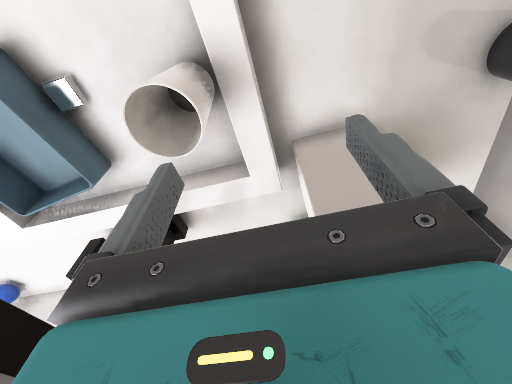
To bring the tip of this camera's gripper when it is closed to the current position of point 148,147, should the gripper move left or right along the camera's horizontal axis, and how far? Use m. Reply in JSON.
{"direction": "left", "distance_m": 0.105}

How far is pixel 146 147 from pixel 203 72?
0.118 m

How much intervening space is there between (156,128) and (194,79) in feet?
0.215

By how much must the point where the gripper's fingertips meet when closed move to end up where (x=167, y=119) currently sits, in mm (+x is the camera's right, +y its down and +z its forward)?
(-105, -61, 123)

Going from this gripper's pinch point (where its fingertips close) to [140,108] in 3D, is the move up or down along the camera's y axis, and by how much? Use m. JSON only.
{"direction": "up", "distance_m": 0.058}

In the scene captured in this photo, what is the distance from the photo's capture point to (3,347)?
0.178m

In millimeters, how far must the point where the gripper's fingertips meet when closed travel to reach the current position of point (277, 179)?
188

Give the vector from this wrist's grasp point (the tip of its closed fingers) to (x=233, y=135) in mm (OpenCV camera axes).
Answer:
(-34, -59, 193)

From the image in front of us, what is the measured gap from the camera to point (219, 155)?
0.364 meters

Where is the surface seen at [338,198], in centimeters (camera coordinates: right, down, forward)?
(8.5, 0.7, 23.9)

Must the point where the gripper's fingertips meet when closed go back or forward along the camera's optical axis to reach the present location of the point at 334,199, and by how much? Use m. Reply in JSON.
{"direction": "forward", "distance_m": 0.089}

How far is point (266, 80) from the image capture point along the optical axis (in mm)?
309

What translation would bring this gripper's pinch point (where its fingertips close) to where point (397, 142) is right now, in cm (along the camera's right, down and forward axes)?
(6.2, 0.3, -4.8)

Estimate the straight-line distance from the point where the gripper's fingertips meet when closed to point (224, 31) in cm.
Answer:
15.5

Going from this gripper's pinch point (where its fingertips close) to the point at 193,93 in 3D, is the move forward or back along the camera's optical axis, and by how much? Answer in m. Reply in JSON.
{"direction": "forward", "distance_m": 0.057}

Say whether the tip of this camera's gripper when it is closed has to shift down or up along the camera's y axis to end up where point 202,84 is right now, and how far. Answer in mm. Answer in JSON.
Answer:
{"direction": "up", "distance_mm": 89}

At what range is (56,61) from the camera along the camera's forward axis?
0.281 m

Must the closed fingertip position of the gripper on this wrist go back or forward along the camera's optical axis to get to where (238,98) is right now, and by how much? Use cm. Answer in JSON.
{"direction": "forward", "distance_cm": 11.4}

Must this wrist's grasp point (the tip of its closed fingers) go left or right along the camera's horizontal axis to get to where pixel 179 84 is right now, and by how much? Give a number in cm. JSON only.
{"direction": "left", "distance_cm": 6.7}

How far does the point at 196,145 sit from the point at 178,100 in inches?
4.70
